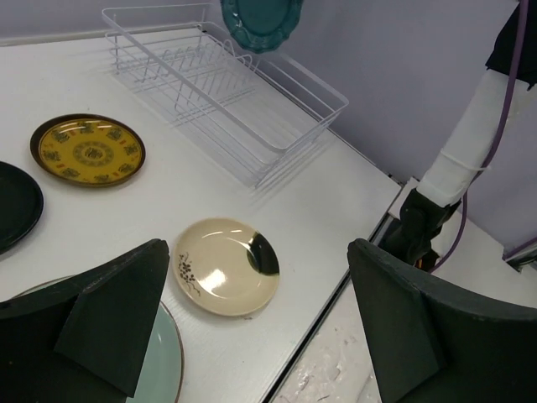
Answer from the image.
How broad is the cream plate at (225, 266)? 15.1 cm
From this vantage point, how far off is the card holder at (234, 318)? not in frame
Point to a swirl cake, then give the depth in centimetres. not in this picture
